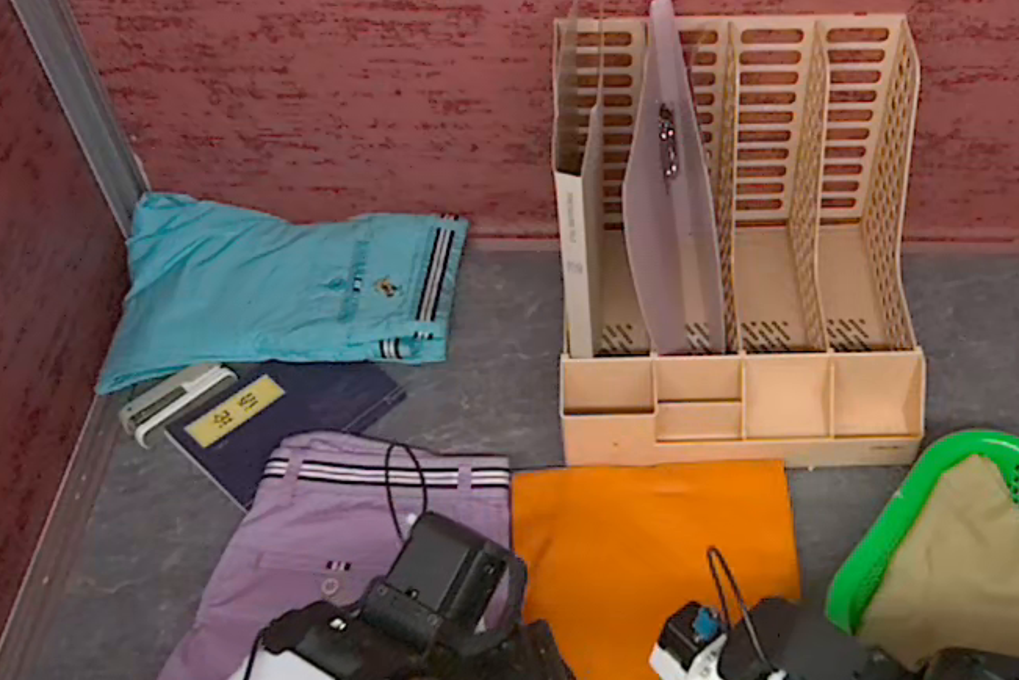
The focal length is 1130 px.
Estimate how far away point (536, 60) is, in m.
1.07
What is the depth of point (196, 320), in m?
1.13
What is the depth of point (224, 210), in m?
1.22
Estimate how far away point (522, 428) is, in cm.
108.5
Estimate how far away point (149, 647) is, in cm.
94.1
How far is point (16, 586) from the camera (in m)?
1.02
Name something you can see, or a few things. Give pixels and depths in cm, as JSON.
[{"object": "folded teal shirt", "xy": [210, 285], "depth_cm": 115.5}, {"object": "cardboard sheet in organizer", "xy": [576, 193], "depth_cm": 86.4}, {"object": "lilac paper folder", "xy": [675, 259], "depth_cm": 120.1}, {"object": "dark blue book", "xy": [234, 442], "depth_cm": 105.0}]
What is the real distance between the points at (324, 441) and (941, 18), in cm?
68.8
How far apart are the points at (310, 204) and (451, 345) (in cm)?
24.4
